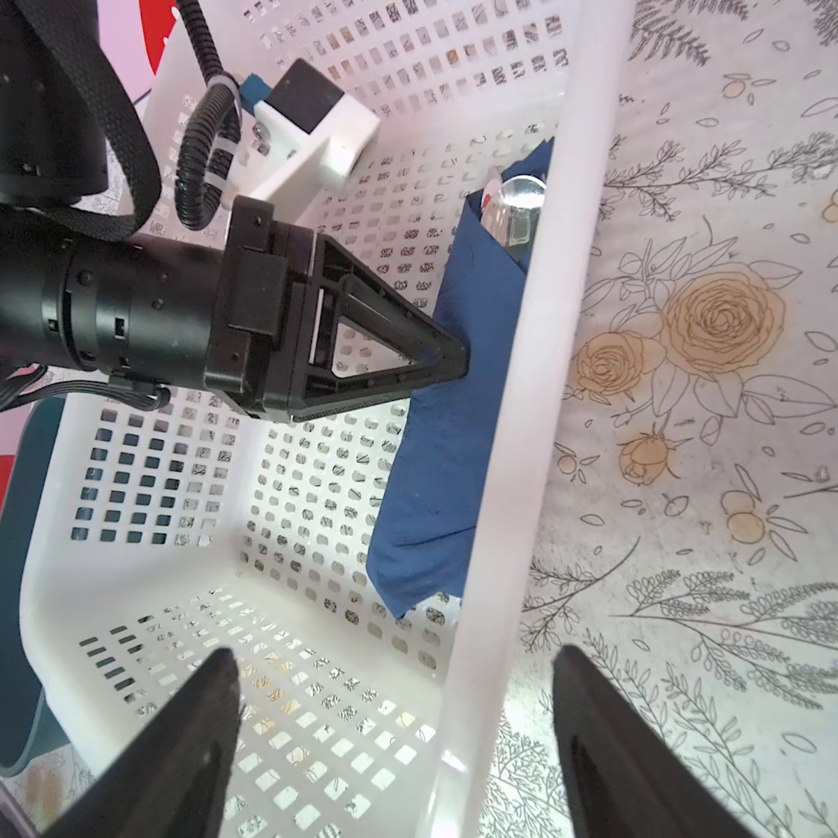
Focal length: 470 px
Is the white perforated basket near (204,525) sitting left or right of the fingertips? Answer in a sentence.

To grasp the white perforated basket near (204,525), the jaws have to slide left.

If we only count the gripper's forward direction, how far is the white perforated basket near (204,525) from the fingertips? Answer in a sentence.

Along where the gripper points, the separation between its tips and the white perforated basket near (204,525) is 190 mm.

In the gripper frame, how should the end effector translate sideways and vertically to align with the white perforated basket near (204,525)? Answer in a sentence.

To line the gripper up with the white perforated basket near (204,525) in its own frame, it should move 126 mm to the left and 121 mm down.

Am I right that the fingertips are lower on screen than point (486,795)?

No.

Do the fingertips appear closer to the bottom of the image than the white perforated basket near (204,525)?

Yes.

